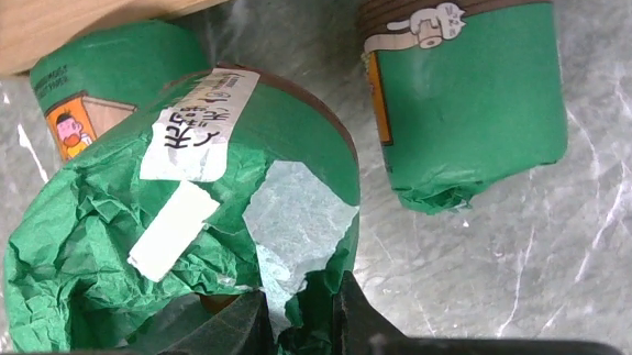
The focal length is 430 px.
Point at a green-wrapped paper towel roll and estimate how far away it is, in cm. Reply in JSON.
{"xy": [461, 51], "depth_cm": 22.7}
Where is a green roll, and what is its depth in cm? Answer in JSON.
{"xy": [109, 73], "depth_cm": 25.8}
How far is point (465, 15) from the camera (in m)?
0.221
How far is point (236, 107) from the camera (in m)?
0.123
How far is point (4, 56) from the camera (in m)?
0.307
